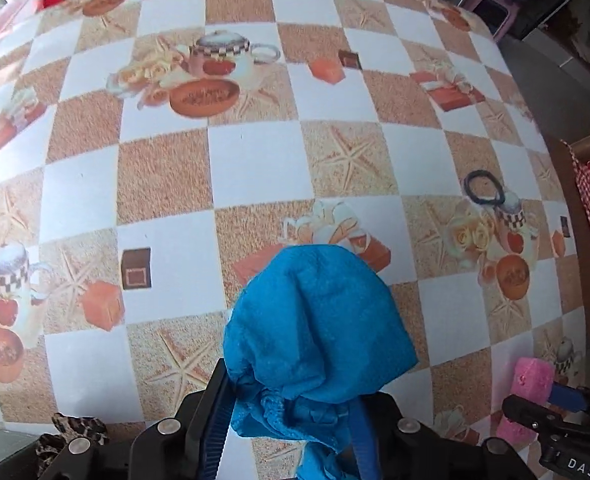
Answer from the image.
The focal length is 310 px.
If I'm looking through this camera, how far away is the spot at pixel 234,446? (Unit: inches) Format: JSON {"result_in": 6.1}
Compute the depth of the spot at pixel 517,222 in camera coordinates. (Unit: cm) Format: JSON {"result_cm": 24.0}
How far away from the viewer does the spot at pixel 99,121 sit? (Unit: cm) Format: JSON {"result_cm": 18.8}
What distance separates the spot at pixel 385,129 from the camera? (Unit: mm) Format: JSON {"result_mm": 229}
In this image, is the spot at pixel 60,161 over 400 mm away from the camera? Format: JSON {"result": false}
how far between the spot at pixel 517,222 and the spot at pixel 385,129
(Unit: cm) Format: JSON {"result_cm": 15.4}
